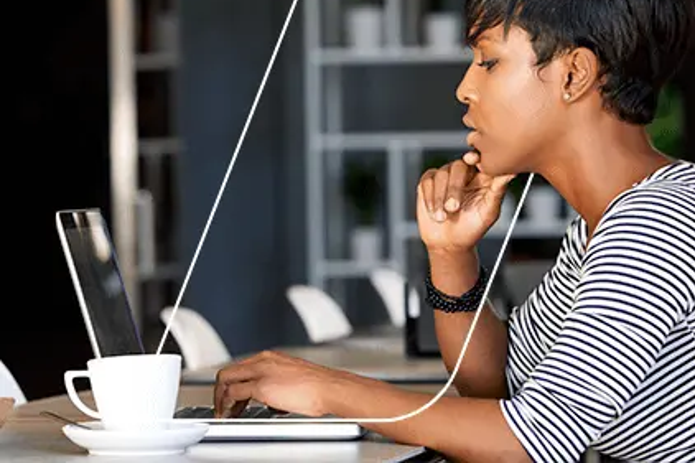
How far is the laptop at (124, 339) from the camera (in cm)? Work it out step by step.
Edges: (55, 213), (330, 441)
True span: about 40.3 cm
Span in pixels = sqrt((330 - 55)^2 + (441 - 213)^2) = 357 px
Focal length: about 2330 px
Depth = focal length * true span / span in pixels = 2330 * 40.3 / 357 = 263.0 cm
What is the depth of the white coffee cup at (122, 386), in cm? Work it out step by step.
Edges: (67, 393), (179, 388)
True span: about 11.5 cm
Span in pixels = sqrt((179 - 67)^2 + (393 - 388)^2) = 112 px
Depth = focal length * true span / span in pixels = 2330 * 11.5 / 112 = 239.2 cm
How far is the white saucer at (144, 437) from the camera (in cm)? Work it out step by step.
Edges: (63, 434), (208, 430)
True span: about 14.5 cm
Span in pixels = sqrt((208 - 63)^2 + (434 - 430)^2) = 145 px
Depth = focal length * true span / span in pixels = 2330 * 14.5 / 145 = 233.0 cm
